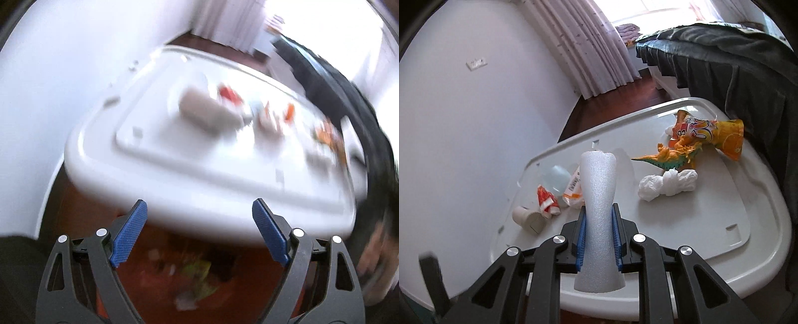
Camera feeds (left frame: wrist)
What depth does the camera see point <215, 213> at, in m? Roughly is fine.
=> 0.16
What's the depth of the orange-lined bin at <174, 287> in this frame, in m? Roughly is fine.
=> 0.33
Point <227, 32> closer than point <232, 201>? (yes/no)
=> no
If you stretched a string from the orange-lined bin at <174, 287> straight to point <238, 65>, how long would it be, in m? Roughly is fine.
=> 0.68
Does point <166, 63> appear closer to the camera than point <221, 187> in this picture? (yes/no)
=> no
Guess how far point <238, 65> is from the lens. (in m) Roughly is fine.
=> 0.38
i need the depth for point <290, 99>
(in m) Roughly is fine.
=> 0.38
